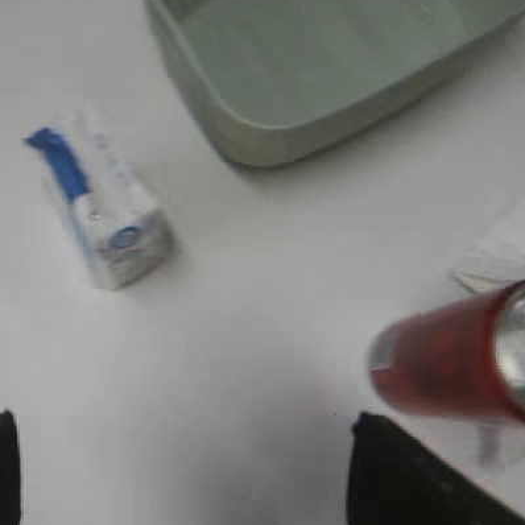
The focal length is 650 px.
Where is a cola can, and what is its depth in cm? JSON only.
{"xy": [503, 355], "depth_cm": 23.5}
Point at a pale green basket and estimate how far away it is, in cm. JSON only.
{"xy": [280, 75], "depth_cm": 41.1}
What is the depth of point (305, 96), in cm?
40.8
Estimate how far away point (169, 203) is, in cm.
39.2
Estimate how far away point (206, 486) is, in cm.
36.2
